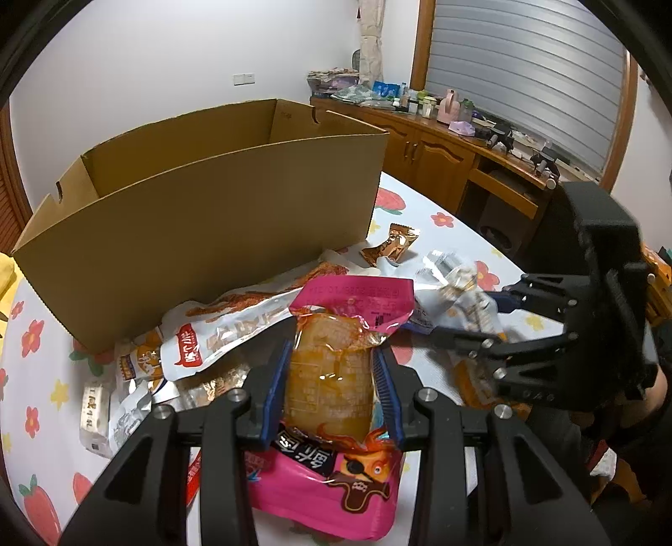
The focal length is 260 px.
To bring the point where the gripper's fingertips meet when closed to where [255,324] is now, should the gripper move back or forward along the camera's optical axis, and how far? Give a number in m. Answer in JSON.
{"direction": "forward", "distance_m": 0.031}

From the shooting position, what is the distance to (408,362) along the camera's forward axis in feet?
0.601

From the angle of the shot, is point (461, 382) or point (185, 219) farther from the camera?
point (461, 382)

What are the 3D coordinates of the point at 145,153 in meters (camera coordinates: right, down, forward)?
(-0.253, -0.168, 0.246)

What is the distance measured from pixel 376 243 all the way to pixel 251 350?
0.175m

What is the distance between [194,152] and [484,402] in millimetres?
427

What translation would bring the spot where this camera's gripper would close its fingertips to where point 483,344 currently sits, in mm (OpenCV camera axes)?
(97, 8, 14)

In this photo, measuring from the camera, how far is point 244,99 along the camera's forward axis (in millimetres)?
1556

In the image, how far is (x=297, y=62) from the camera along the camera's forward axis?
1540 millimetres

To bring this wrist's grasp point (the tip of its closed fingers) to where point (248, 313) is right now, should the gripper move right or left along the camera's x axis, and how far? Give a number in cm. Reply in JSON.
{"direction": "left", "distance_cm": 5.7}

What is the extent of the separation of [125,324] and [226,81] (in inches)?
80.01

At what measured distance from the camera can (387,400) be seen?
0.083 m

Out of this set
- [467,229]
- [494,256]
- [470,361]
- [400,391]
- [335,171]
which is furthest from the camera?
[467,229]

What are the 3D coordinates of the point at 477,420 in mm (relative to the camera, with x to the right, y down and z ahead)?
(47, 46, 66)

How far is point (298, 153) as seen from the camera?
0.156 meters

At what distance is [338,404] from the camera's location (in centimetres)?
9.0

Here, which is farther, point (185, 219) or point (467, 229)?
point (467, 229)

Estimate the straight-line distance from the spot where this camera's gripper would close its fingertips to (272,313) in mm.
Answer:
58

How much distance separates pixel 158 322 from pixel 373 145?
228 millimetres

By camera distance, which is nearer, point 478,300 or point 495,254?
point 478,300

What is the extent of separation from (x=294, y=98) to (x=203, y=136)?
2.003 m

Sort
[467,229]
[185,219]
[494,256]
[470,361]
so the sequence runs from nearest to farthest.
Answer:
1. [185,219]
2. [470,361]
3. [494,256]
4. [467,229]

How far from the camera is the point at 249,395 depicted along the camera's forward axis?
0.076 meters

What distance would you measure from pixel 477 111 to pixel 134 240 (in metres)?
1.840

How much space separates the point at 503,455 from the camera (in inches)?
1.81

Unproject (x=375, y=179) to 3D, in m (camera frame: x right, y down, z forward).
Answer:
(0.037, -0.090, 0.220)

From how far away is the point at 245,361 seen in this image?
15.3 cm
